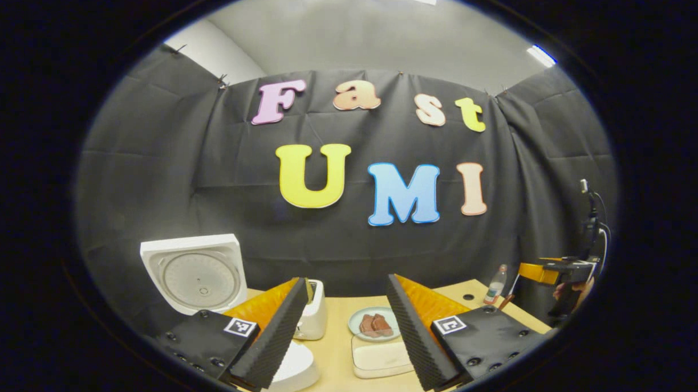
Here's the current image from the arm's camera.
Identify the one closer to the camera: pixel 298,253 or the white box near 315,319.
The white box near 315,319
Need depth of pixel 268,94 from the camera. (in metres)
Approx. 0.826 m
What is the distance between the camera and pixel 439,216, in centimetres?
Approx. 81.1 cm
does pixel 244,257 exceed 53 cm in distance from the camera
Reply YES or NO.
YES
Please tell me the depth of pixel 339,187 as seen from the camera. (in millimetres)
Approx. 809 mm
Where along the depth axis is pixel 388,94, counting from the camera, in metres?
Approx. 0.824 m
